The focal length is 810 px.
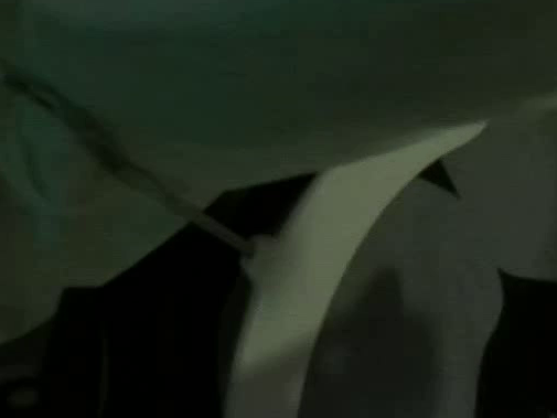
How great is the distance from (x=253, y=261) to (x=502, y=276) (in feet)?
0.34

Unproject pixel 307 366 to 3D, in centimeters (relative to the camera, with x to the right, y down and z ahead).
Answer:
(0.7, 3.8, 19.6)

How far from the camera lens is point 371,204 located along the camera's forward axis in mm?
193

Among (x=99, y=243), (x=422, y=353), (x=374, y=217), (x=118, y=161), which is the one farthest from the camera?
(x=422, y=353)

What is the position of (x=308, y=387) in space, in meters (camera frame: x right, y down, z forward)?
(0.007, 0.043, 0.197)

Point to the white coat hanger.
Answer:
[275, 345]

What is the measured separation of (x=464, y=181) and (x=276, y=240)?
7.9 centimetres

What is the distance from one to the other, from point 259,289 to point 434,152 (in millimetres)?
69

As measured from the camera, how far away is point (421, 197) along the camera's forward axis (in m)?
0.22

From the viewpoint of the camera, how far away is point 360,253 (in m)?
0.21

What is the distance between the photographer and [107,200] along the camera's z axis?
0.478 ft

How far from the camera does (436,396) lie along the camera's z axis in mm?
229

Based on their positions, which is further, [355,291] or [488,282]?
[488,282]

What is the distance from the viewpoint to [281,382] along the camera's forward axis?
178 millimetres

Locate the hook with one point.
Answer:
(67, 115)

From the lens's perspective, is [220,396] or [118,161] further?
[220,396]

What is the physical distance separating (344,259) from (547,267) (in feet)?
0.30

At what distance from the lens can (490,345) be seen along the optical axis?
0.24 metres

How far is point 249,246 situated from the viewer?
16.2cm
